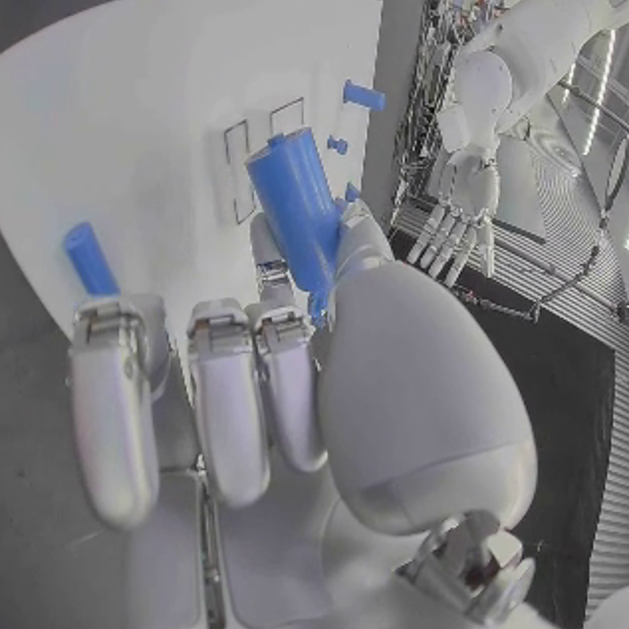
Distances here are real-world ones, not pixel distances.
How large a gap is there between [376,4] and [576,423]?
1.33 metres

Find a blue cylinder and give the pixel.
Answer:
(296, 205)

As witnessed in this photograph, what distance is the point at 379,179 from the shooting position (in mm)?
541

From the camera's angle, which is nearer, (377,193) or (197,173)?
(197,173)

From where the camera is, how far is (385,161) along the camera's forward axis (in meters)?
0.53

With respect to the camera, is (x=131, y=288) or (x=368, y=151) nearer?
(x=131, y=288)

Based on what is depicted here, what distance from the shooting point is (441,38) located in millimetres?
491

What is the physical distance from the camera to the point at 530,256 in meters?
0.86

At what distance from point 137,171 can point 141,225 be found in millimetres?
23

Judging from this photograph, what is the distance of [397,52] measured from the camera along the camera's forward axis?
35.1 centimetres

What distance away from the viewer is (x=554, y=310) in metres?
0.93

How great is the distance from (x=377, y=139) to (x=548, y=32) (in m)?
0.32

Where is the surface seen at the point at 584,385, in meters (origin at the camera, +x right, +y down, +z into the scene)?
(1.152, 0.305, 0.783)

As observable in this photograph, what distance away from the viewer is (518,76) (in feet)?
0.75

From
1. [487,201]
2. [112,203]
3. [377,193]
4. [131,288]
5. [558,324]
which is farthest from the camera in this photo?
[558,324]

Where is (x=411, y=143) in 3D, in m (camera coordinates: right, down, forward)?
(0.263, -0.374, 0.640)

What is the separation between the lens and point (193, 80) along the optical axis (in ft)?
0.37

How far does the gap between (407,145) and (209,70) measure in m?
0.65
